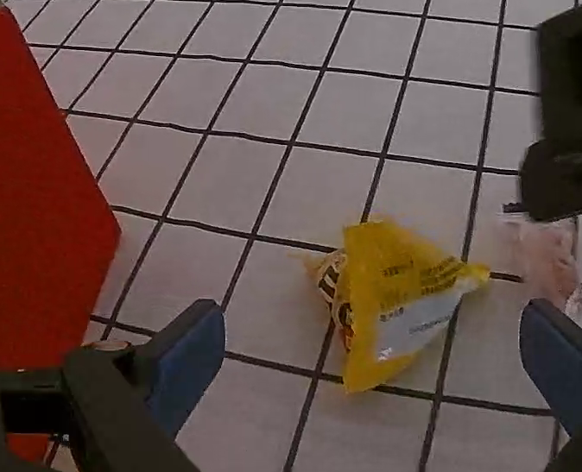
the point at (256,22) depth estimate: 30.9 centimeters
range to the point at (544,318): 12.4 centimeters
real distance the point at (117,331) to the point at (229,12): 18.0 centimeters
